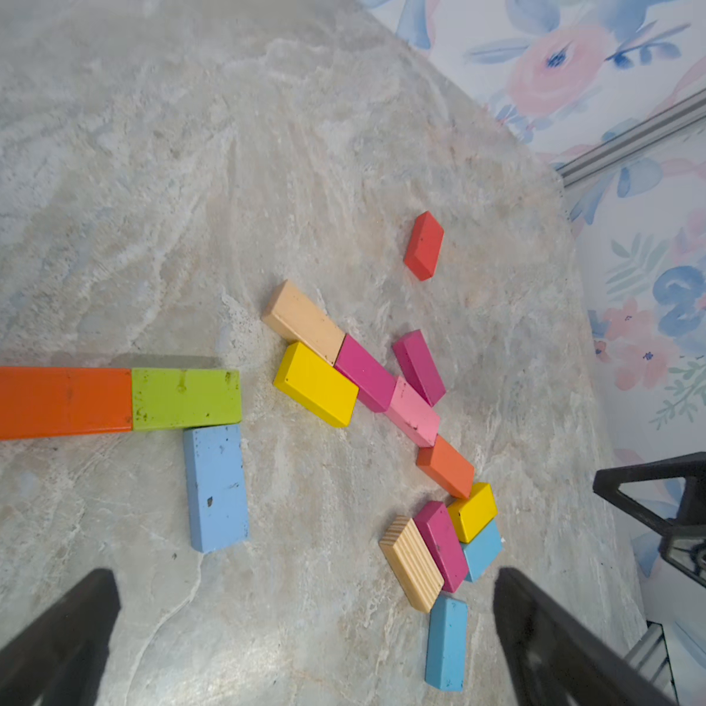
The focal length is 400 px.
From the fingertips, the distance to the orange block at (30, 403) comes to 14.2 cm.
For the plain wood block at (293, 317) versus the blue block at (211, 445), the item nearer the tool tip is the blue block.
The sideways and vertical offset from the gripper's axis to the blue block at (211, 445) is 5.2 cm to the left and 4.7 cm down.
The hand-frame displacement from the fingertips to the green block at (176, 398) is 6.8 cm to the left, 2.2 cm down and 11.3 cm forward.
